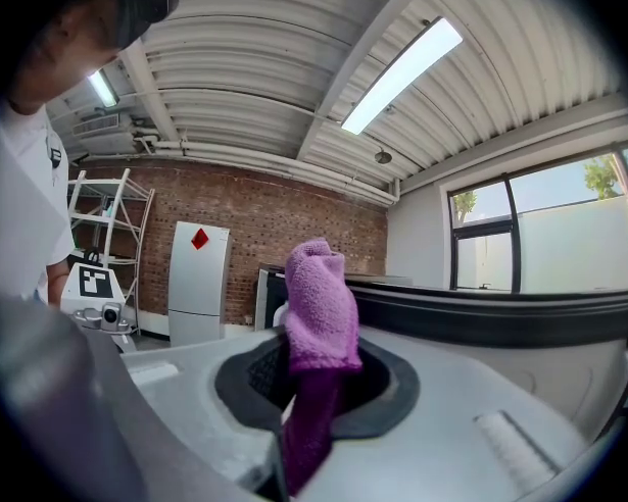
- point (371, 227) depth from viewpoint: 2.5 m
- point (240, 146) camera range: 1.8 m
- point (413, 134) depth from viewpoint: 1.3 m
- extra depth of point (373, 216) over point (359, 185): 0.5 m
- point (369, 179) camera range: 2.3 m
